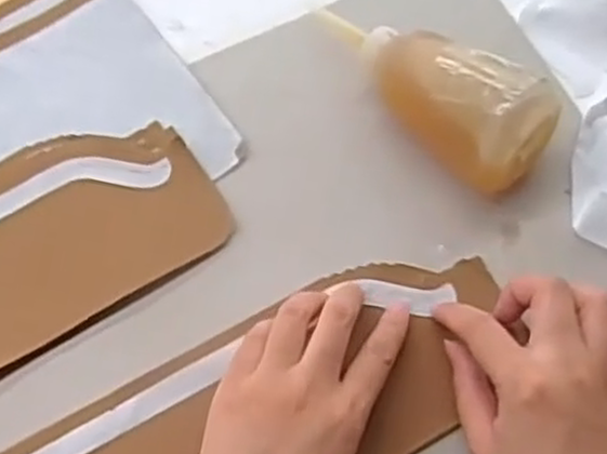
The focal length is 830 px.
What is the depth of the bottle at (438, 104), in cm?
47.8
